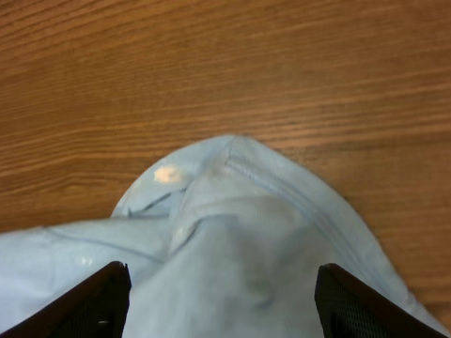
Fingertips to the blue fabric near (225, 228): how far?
About 0.087 m straight-line.
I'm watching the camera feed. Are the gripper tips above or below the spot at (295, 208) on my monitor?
In the image, the gripper tips are below the spot at (295, 208).
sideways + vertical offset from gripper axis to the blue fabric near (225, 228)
It's 0.002 m right and 0.038 m down in the gripper's frame.
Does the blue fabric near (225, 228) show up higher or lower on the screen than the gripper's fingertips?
In the shot, the blue fabric near (225, 228) appears higher than the gripper's fingertips.
